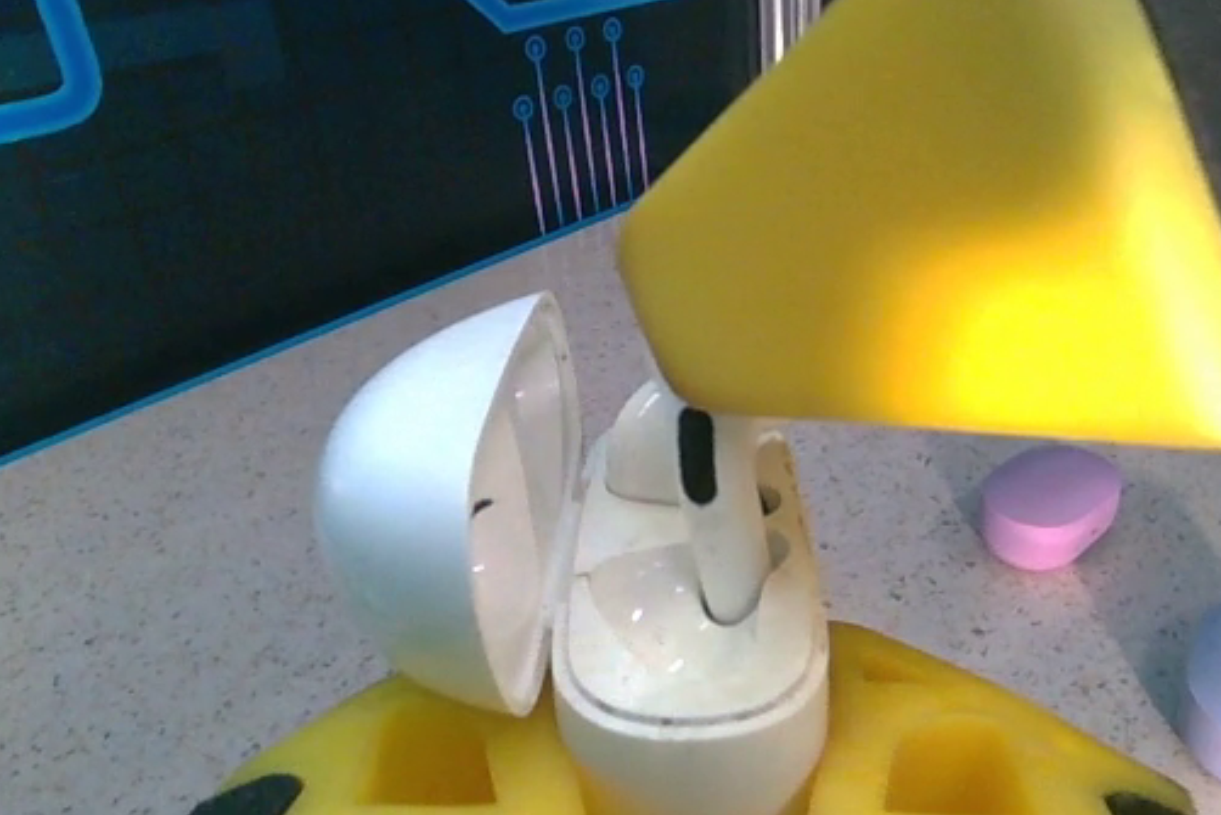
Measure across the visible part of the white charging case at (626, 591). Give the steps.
Actual size ≈ 4.2 cm
Edge pixels: (401, 356), (806, 780)
Apparent size = √((806 − 401)² + (780 − 356)²) = 586 px
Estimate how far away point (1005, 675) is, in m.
0.31
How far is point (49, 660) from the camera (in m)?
0.34
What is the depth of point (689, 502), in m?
0.07
